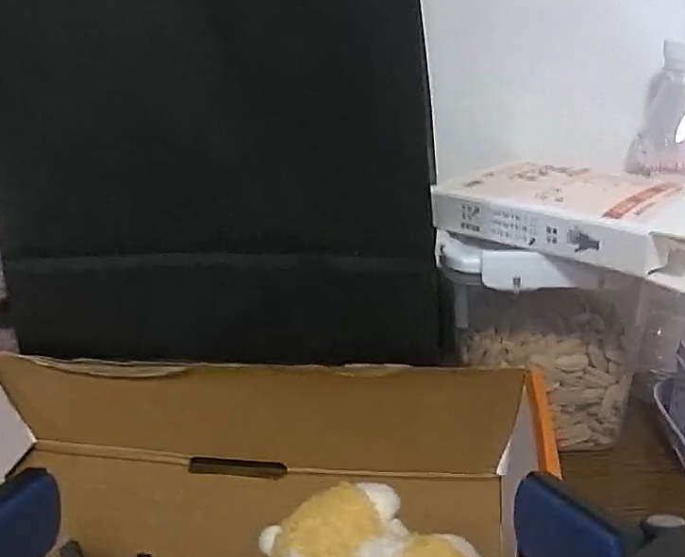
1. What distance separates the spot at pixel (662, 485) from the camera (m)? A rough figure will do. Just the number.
0.34
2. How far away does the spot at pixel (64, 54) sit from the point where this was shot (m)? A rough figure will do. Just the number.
0.34
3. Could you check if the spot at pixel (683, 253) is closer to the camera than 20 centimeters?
No
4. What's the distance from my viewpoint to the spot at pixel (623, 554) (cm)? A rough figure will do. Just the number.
9
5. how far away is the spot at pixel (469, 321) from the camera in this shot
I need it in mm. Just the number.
364
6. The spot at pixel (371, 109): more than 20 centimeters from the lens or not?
Yes
